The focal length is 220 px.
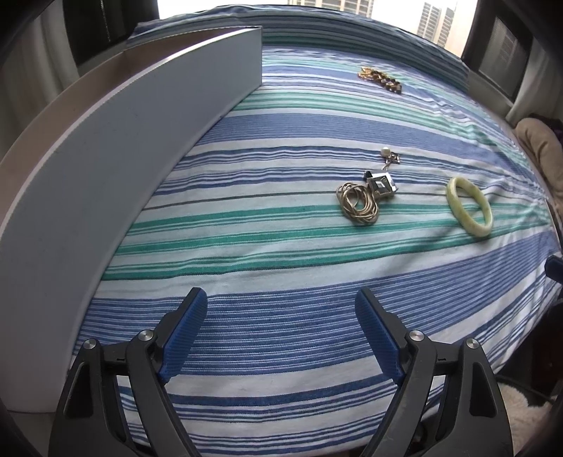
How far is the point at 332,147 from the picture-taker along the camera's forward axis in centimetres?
20.5

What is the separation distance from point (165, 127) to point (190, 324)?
0.16 meters

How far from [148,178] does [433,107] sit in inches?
19.69

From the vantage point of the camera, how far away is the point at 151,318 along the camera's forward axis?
0.12m

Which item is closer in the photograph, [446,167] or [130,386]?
[130,386]

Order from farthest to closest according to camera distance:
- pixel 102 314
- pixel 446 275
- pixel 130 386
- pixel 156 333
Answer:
pixel 446 275 → pixel 102 314 → pixel 130 386 → pixel 156 333

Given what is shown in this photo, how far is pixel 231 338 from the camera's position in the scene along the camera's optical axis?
119 millimetres

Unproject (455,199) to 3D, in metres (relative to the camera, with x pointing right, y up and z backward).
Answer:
(0.184, 0.035, -0.170)

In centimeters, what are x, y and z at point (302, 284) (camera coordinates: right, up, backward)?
(1.5, -3.4, -13.8)

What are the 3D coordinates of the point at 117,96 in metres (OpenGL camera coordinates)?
(-0.105, 0.089, -0.090)

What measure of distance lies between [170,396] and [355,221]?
0.602ft

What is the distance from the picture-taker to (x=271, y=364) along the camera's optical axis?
11.2 cm

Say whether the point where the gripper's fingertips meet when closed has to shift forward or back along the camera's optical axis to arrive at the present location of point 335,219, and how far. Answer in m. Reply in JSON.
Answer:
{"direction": "forward", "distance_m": 0.033}

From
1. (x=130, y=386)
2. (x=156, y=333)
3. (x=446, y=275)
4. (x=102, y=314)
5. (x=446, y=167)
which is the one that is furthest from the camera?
(x=446, y=167)

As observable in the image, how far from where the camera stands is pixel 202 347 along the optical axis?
0.11 m

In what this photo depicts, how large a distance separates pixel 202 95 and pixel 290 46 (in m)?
0.45

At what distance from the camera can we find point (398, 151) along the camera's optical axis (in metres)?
0.21

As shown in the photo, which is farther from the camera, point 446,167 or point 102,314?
point 446,167

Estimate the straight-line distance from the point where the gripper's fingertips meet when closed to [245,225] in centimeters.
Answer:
5.4

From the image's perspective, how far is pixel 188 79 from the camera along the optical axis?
0.14m

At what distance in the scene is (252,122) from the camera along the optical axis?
0.22 meters

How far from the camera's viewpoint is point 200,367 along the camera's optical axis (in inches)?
4.25

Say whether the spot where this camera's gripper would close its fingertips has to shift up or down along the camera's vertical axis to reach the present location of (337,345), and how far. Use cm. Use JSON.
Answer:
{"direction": "down", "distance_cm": 3.5}

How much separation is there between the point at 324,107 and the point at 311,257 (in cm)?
21.3

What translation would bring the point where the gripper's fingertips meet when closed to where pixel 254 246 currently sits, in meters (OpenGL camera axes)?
(-0.017, 0.025, -0.020)

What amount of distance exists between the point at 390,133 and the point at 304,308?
23.9cm

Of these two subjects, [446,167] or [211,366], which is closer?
[211,366]
